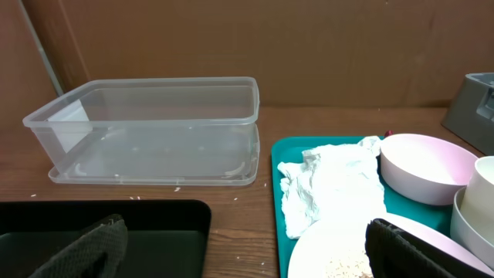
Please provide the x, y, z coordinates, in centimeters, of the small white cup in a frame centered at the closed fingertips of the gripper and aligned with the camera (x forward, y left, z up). 14.5, -22.3, -2.9
